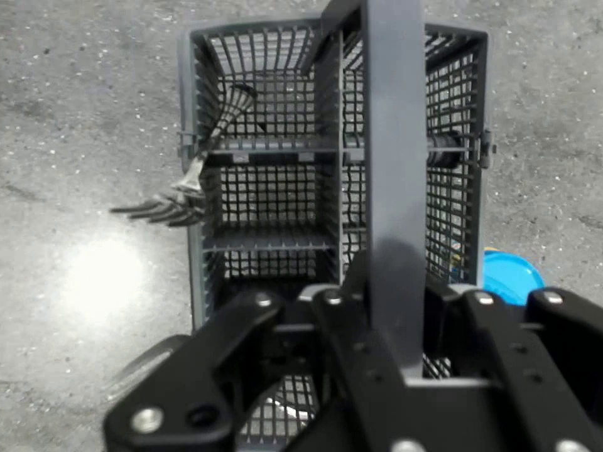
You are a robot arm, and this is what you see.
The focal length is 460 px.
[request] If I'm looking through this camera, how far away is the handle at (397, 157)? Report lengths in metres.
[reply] 0.120 meters.
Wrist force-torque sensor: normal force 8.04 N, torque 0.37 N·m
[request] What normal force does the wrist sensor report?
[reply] 8.04 N
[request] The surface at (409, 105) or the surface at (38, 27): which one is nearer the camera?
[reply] The surface at (409, 105).
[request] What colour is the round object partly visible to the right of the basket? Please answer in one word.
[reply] Blue
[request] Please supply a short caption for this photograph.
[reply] Forks in a grey cutlery basket
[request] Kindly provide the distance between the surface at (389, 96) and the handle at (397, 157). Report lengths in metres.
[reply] 0.016 meters.
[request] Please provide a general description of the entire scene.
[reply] A grey plastic cutlery basket with mesh sides and several compartments stands on a speckled grey floor, viewed from above. Metal forks rest in a compartment on its left side, with their tines extending over the edge, and a bright blue round object is partly visible on the right. Black gripper parts with metal screws occupy the bottom of the view.
